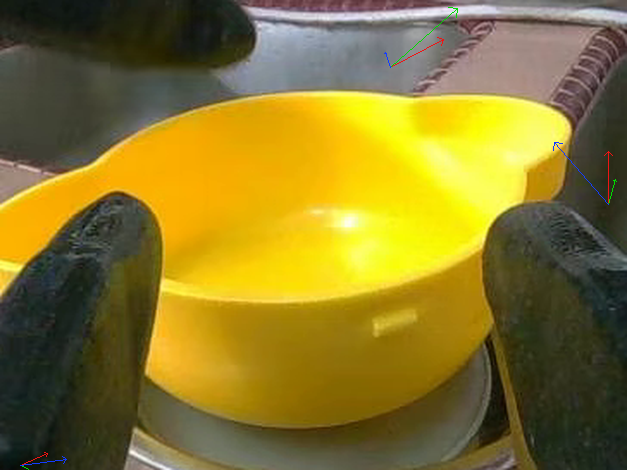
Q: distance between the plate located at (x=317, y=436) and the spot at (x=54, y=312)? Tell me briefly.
Straight line: 107 millimetres.
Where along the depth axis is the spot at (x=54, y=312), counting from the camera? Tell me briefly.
I'd estimate 68 millimetres.
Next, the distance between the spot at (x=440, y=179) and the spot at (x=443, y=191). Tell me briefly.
It comes to 4 millimetres.
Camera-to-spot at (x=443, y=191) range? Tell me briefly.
Estimated at 210 millimetres.
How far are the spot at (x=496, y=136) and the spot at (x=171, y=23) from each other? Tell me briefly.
The distance is about 101 millimetres.
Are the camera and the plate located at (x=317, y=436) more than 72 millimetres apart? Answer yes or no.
Yes
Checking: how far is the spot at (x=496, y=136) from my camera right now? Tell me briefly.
That's 204 millimetres.
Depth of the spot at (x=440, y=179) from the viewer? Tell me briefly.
Around 212 millimetres.
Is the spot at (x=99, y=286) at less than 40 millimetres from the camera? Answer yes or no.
No
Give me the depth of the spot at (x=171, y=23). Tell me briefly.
201 millimetres.
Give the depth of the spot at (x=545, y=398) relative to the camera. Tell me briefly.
It's about 86 millimetres away.
